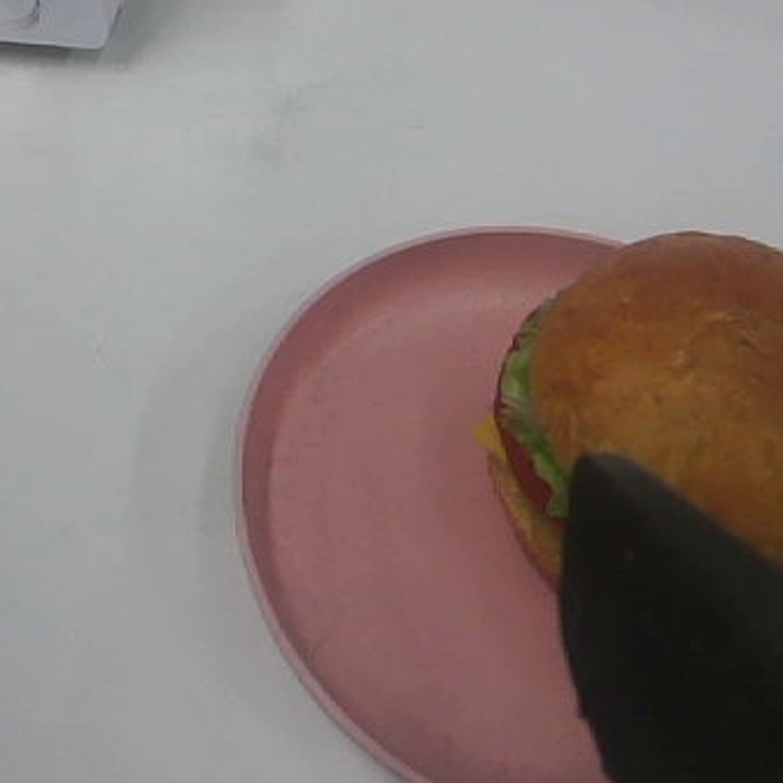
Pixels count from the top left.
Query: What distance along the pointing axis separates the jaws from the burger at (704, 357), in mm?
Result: 176 mm
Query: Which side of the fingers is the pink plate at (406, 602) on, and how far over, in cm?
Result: right by 5.5 cm
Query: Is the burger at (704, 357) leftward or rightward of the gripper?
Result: right
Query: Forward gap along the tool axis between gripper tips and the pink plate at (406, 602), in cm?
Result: 19.4 cm
